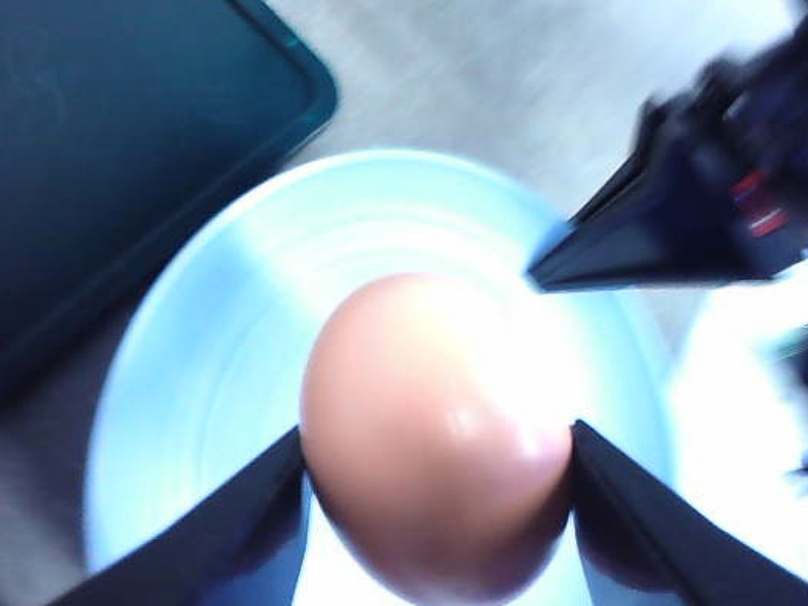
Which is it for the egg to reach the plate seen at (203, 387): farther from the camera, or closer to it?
Farther

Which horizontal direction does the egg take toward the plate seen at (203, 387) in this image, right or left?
Left

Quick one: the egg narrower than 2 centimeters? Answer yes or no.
No

